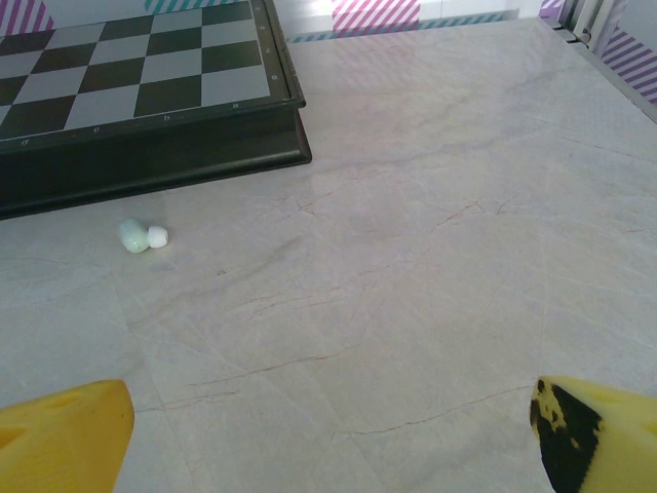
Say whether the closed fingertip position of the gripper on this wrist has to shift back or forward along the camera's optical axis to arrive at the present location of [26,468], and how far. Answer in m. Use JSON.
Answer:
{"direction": "back", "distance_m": 0.030}

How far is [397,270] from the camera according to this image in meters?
0.201

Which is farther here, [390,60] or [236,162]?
[390,60]

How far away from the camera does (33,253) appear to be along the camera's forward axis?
225 mm

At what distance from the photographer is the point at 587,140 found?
25.7 cm

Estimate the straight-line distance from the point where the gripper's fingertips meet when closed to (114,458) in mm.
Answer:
48

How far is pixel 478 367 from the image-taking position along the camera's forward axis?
0.167m

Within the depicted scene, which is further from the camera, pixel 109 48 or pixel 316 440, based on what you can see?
pixel 109 48

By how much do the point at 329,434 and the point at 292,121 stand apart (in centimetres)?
17.1

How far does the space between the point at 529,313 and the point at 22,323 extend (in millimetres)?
240

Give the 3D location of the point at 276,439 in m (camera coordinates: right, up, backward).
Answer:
(-0.018, -0.073, -0.154)

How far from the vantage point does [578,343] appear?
0.170 metres

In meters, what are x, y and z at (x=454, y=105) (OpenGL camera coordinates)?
(0.095, 0.104, -0.292)

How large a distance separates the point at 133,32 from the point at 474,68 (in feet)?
0.892

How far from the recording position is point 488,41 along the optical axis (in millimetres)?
354

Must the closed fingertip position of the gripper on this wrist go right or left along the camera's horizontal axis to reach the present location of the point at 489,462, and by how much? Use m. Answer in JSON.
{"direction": "right", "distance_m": 0.058}

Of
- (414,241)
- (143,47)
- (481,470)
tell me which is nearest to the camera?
(481,470)

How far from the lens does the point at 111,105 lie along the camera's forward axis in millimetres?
242

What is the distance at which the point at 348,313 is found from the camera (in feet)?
0.613

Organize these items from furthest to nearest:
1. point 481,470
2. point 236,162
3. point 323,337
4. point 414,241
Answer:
point 236,162
point 414,241
point 323,337
point 481,470

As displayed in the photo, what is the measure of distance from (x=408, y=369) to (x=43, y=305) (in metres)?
0.180

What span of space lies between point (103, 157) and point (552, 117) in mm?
290

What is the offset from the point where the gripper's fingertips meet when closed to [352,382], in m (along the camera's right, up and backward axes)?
(0.010, -0.020, -0.073)

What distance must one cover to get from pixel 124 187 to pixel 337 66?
0.201 meters

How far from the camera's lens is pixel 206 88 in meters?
0.247

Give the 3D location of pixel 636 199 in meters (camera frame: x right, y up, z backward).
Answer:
(0.173, 0.027, -0.221)

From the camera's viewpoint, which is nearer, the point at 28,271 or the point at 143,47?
the point at 28,271
